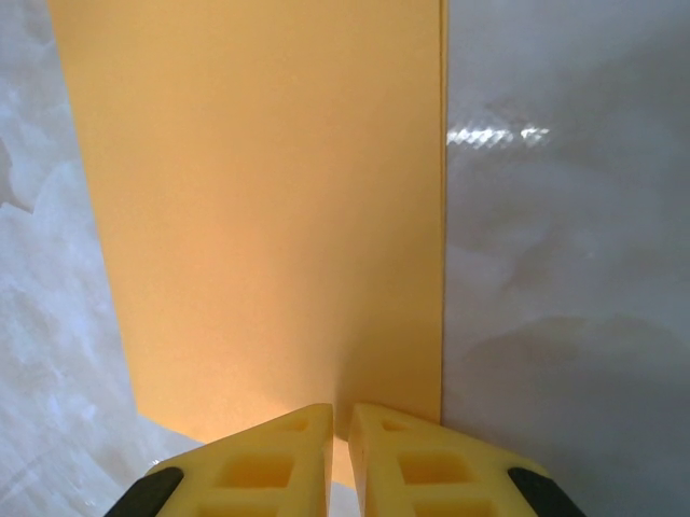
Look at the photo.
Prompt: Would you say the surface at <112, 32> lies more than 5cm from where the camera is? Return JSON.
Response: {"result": true}

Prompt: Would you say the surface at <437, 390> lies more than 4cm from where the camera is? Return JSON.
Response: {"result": true}

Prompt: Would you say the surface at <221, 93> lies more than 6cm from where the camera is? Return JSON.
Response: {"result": true}

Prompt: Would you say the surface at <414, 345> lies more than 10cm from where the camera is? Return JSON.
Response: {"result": false}

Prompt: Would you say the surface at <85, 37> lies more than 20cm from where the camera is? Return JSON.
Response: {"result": false}

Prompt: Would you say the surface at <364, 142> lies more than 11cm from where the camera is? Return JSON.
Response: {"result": false}

